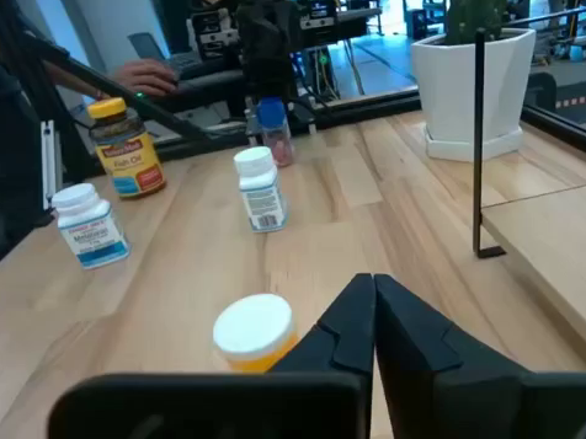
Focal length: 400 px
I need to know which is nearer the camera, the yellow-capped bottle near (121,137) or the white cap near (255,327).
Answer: white cap
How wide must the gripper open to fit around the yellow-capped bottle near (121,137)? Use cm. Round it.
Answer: 7
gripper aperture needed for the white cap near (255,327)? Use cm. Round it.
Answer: 4
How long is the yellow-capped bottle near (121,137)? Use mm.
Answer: 137
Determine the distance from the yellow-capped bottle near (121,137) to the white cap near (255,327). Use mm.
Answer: 443
